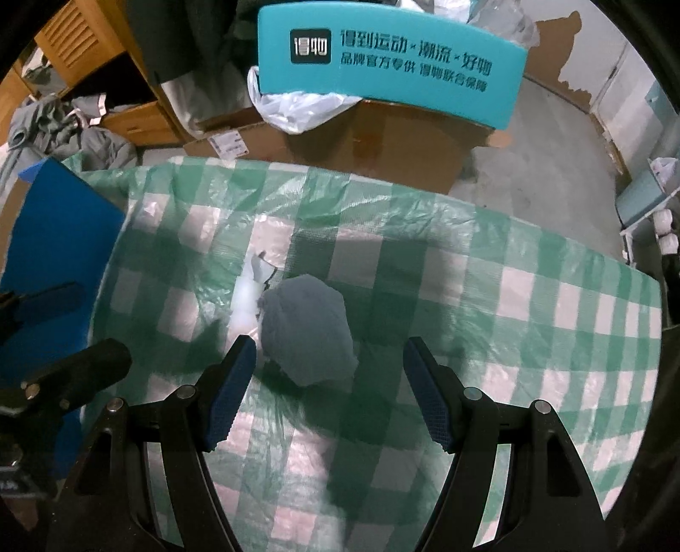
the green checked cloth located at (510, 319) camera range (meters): 0.150
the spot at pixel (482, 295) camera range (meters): 0.155
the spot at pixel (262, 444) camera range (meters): 0.147
